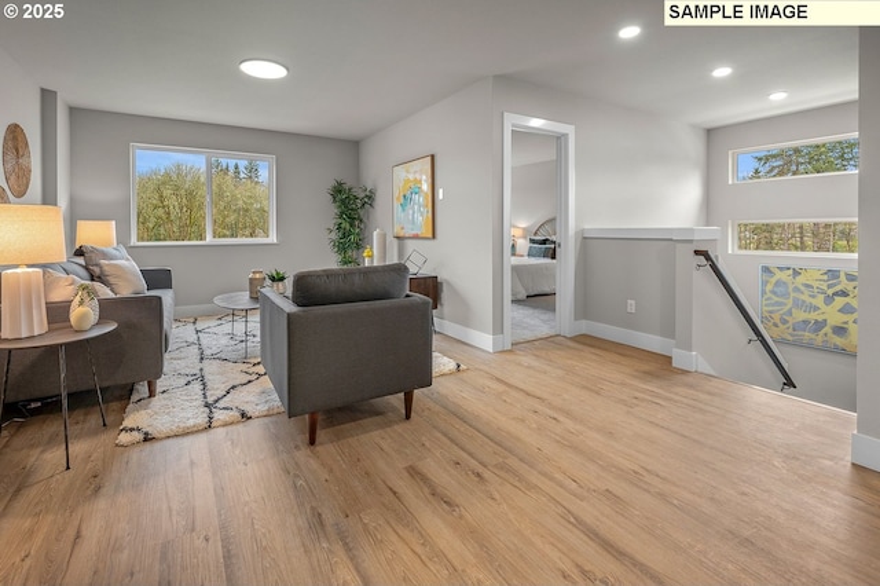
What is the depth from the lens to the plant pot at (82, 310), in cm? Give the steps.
Opposite edges: (83, 290), (83, 331)
Real size parallel to the image plane ~ 20.1 cm
Apparent size = 331 - 290 = 41 px
Focal length ~ 460 px
Distance = focal length * real size / apparent size = 460 * 20.1 / 41 = 225.5 cm
